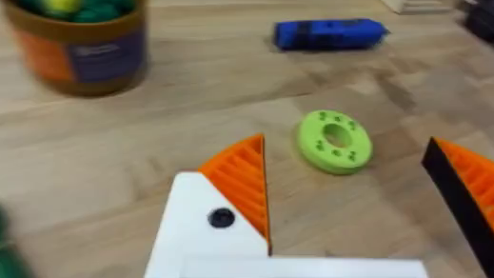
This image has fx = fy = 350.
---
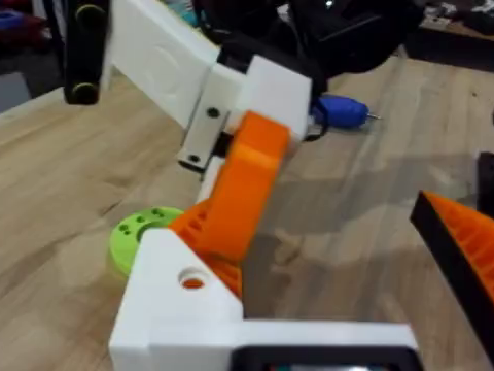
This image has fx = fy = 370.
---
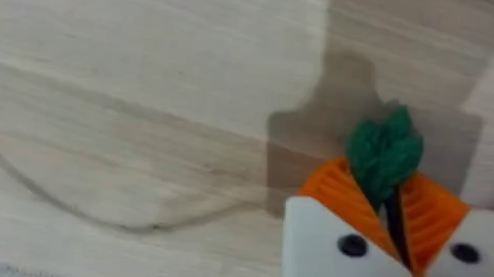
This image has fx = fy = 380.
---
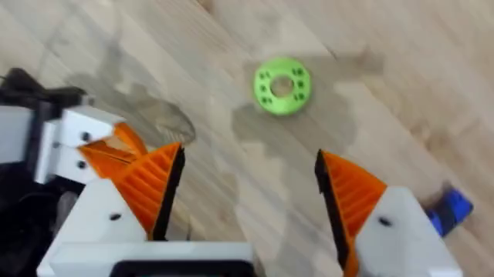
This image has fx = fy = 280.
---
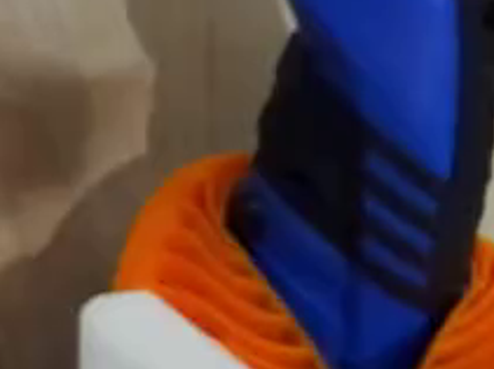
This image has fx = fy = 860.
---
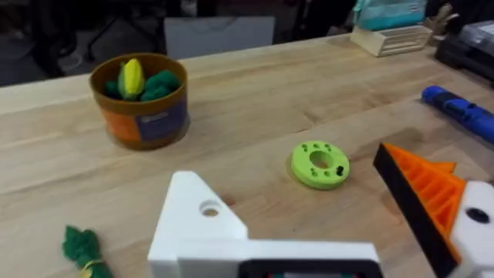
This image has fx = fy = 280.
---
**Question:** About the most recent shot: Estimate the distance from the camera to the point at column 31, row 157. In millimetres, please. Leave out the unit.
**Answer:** 413

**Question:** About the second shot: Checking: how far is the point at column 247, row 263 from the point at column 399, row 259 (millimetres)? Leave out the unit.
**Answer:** 158

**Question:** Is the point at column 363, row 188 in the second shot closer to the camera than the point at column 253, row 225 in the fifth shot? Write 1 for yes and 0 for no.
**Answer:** 0

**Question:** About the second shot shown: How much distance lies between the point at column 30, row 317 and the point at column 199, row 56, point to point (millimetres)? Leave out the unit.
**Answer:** 261

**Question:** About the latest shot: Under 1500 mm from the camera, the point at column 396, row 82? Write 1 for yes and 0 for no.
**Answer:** 1

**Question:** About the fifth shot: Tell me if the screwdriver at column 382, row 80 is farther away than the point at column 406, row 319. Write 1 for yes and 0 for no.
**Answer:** 0

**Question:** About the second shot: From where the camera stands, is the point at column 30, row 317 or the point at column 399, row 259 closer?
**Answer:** point at column 30, row 317

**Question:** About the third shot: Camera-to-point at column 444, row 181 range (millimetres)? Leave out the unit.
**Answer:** 195

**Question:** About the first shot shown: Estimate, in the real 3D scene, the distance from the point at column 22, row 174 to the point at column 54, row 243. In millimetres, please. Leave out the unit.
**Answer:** 75

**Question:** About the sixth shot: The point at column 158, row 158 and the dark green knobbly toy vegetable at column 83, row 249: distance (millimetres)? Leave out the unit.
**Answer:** 165

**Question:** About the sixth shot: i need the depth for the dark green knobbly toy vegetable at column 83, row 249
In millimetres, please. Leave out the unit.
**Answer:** 299

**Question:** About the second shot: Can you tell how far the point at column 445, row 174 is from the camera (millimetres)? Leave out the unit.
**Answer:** 520

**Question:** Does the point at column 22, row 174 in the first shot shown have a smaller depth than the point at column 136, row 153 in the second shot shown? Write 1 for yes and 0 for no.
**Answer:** 1

